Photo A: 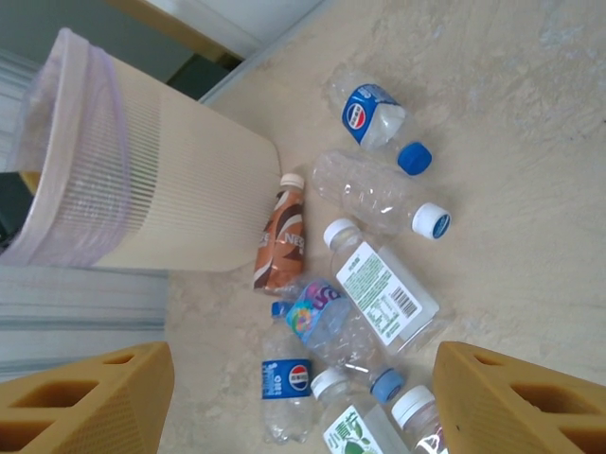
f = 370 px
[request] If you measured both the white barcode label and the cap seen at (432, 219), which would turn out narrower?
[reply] The cap
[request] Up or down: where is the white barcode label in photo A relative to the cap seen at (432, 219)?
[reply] Down
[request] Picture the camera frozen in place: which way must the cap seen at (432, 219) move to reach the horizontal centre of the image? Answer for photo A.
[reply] Left
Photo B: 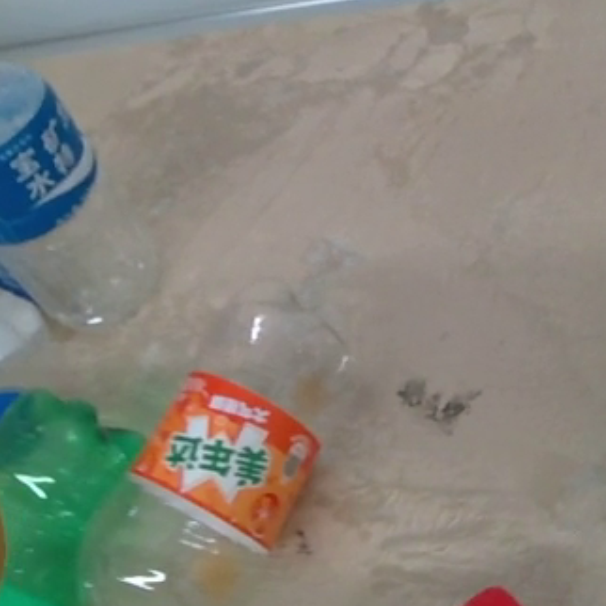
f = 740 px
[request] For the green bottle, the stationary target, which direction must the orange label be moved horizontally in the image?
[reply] Left
